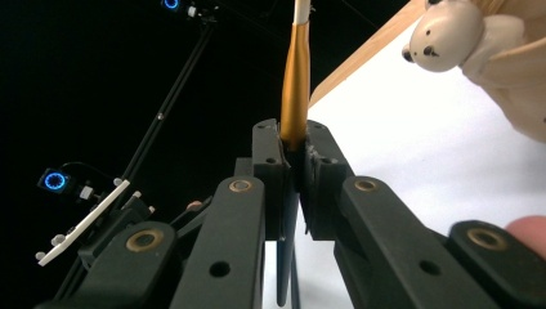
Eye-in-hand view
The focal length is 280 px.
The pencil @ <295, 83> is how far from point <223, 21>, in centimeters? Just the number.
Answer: 138.3
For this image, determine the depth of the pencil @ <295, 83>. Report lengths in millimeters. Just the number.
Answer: 92
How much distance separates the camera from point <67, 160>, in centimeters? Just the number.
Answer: 105.6
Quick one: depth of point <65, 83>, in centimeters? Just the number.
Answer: 106.8
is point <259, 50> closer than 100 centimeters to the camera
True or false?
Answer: false
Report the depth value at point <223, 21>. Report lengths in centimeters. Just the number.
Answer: 131.4
